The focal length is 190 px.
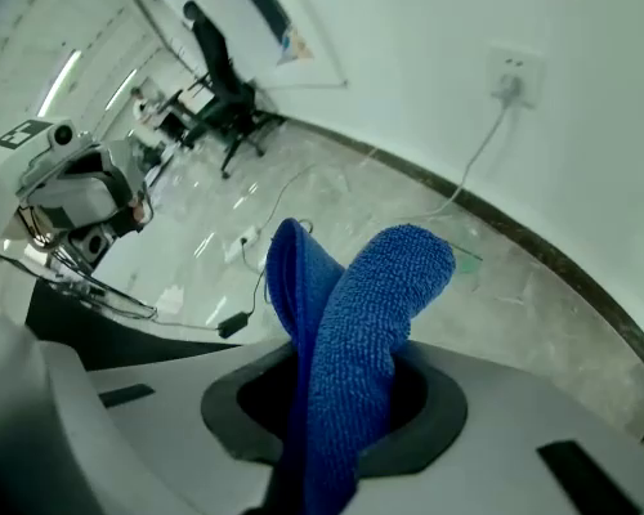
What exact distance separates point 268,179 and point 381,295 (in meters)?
1.221

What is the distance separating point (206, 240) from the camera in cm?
125.8

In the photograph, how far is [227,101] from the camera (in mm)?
1050

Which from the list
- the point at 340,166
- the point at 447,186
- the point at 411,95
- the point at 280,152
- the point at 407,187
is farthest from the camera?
the point at 280,152

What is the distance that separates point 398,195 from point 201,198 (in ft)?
5.753

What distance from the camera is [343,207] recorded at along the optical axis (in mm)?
761

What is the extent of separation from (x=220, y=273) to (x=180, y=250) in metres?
0.773

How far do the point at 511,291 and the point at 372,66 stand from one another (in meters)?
0.721

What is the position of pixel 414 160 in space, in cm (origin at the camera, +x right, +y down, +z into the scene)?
(30.8, -32.6, 56.4)

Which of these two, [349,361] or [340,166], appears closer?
[349,361]

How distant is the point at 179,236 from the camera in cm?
159.2

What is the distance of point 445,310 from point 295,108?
132.7 cm

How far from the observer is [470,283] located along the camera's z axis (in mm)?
449

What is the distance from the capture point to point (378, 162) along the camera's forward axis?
0.755 metres

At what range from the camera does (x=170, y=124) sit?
2.703m

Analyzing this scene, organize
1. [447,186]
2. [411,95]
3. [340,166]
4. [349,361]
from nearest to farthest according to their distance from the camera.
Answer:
[349,361] → [411,95] → [447,186] → [340,166]

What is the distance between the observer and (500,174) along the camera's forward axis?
1.058ft

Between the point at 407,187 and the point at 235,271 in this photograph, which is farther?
the point at 235,271

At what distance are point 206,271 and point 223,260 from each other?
0.172 metres

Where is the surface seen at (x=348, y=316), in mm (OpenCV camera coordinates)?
(10, 22, 71)

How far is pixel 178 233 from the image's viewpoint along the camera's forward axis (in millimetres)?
1643

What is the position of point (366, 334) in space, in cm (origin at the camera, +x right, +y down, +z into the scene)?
(1.5, 2.7, 6.6)

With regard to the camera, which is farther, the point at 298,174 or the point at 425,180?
the point at 298,174
